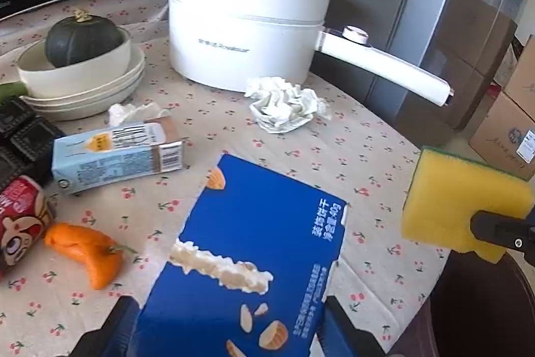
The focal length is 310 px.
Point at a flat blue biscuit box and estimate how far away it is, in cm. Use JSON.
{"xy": [240, 279], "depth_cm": 10.6}
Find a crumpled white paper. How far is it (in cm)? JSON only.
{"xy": [283, 104], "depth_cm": 32.0}
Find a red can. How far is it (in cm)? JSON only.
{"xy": [8, 228], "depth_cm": 19.7}
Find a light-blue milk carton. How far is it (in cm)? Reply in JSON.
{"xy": [119, 155], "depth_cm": 25.3}
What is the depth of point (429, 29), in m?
0.345
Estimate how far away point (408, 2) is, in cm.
34.8
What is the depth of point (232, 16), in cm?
30.1
